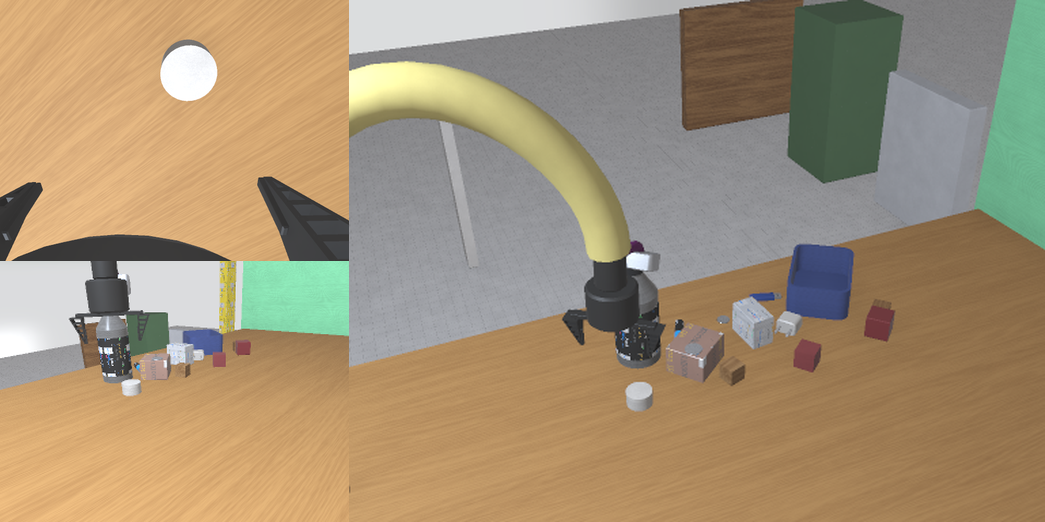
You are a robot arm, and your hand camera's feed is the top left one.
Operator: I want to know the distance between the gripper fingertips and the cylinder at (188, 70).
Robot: 0.09 meters
